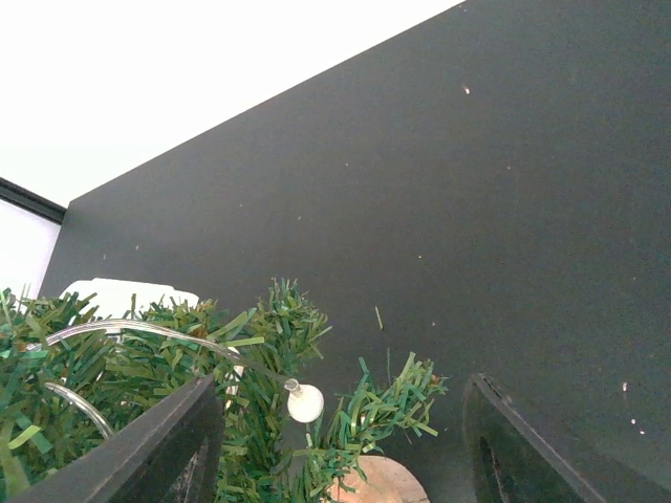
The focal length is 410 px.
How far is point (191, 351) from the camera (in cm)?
13.9
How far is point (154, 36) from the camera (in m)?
0.523
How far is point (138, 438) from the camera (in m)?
0.063
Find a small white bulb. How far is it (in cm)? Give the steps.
Position in the image: (305, 402)
Edges: (304, 385), (304, 422)
Size in the image = 422 - 385 = 37 px
Actual size ≈ 1.5 cm
Depth = focal length · actual size / size in the image = 410 · 1.5 / 37 = 16.6 cm
